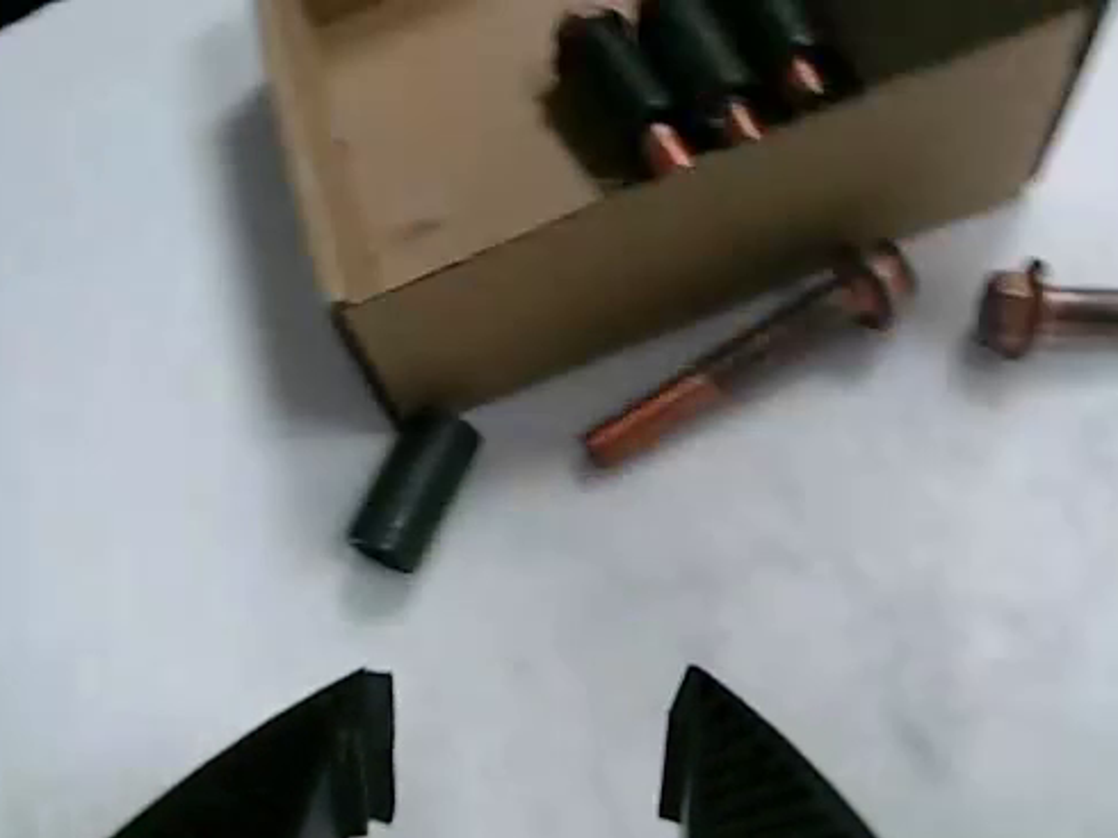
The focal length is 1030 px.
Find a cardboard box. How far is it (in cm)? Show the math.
Pixel: (482, 263)
Edge pixels: (302, 206), (989, 206)
Span in pixels = 989 - 302 = 687 px
True span ≈ 14.8 cm
Depth = focal length · true span / span in pixels = 1030 · 14.8 / 687 = 22.2 cm
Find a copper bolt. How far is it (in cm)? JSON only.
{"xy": [868, 284], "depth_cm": 21.2}
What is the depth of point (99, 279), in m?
0.30
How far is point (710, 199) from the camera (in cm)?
20.5
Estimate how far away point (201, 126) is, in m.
0.31
